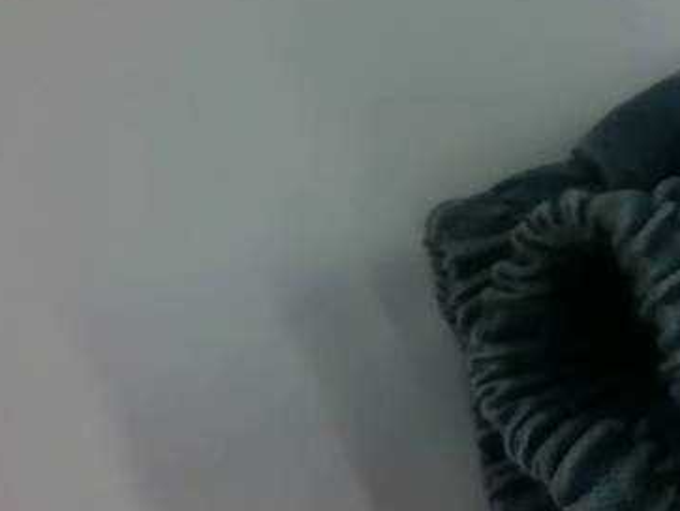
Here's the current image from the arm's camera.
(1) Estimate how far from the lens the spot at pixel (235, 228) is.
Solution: about 27.8 cm
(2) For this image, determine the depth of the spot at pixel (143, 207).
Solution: about 27.9 cm
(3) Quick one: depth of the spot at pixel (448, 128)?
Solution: about 30.2 cm
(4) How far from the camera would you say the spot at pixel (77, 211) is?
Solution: about 27.7 cm
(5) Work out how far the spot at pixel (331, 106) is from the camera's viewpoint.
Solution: about 30.3 cm
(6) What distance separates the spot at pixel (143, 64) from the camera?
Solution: about 30.6 cm
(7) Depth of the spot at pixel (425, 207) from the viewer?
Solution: about 28.6 cm
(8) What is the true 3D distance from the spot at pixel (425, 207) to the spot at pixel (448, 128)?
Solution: about 2.8 cm
